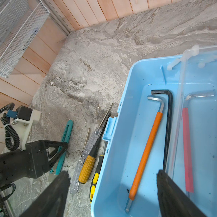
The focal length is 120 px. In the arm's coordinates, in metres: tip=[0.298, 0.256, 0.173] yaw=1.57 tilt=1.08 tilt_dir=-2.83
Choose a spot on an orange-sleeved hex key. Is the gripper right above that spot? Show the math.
Orange-sleeved hex key: pixel (147, 147)
Spot straight below the gripper: (155, 180)
Error right in the picture ≈ -0.003 m
Error up in the picture ≈ 0.050 m
Picture right, in the arm's axes = (cos(yaw), sin(yaw)) = (cos(1.57), sin(1.57)) = (0.001, 1.000)
Picture up, in the arm's axes = (-sin(yaw), cos(yaw)) = (-1.000, 0.001)
Move = error right × picture right + error up × picture up = -0.003 × (0.001, 1.000) + 0.050 × (-1.000, 0.001) = (-0.050, -0.003) m
New position = tip + move = (0.298, 0.256) + (-0.050, -0.003) = (0.248, 0.253) m
Distance to move = √((-0.050)² + (-0.003)²) = 0.050 m
Lined up (within 0.02 m)? 0.050 ≥ 0.02, so no
